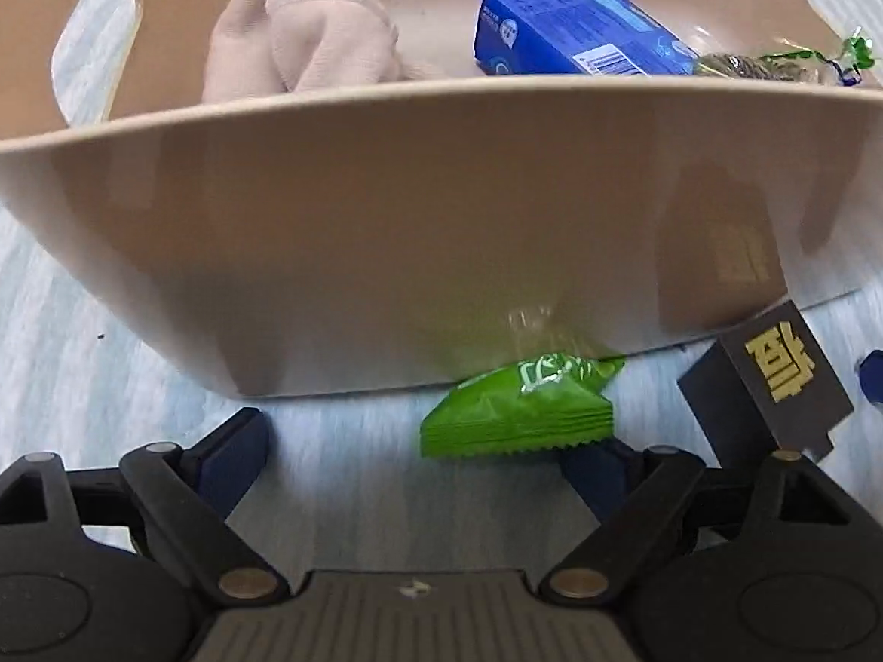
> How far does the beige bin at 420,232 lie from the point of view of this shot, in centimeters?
8.2 centimeters
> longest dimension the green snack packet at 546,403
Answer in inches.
1.6 inches
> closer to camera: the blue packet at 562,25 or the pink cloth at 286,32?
The pink cloth
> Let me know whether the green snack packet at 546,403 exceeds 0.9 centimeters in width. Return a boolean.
True
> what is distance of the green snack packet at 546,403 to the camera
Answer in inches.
4.7 inches
